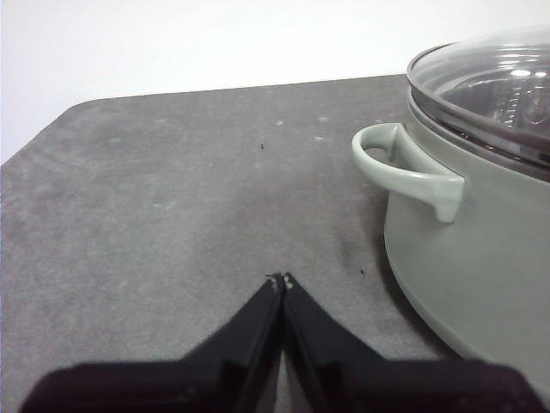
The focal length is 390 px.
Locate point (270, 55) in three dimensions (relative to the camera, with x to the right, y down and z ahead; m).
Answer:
(-0.021, -0.281, 0.725)

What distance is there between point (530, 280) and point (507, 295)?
0.015 meters

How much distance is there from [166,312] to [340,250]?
0.148 metres

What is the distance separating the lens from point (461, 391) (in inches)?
2.05

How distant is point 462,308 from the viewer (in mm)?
203

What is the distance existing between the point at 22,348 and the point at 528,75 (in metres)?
0.415

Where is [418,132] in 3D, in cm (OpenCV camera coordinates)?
(7.3, -4.0, 20.7)

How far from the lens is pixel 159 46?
70.4 cm

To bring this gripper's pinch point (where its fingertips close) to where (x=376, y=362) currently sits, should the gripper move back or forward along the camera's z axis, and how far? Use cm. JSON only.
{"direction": "back", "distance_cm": 7.5}

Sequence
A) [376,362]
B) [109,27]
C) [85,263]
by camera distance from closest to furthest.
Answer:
[376,362] → [85,263] → [109,27]

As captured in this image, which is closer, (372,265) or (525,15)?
(372,265)

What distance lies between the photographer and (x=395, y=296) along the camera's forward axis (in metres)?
0.285

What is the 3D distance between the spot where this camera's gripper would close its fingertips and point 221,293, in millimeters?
177

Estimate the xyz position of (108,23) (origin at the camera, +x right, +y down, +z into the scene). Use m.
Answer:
(-0.299, -0.317, 0.679)

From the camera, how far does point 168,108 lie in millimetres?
676

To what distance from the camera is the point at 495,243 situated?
174 millimetres

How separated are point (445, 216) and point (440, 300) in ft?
0.185

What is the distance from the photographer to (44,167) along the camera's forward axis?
0.510 m

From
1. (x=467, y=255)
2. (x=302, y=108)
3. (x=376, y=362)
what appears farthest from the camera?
(x=302, y=108)

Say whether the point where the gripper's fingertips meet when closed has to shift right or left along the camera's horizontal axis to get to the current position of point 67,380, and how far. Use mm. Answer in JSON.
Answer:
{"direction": "left", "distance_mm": 29}

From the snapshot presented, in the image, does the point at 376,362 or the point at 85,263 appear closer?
the point at 376,362

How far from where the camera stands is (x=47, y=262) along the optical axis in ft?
1.126

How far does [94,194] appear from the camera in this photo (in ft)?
1.444

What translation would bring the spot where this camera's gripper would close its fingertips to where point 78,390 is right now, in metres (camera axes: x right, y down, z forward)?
(-0.027, -0.002, -0.080)

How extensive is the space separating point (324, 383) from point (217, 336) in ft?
0.101

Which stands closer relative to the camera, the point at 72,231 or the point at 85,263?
the point at 85,263

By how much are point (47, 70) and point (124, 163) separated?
364 millimetres
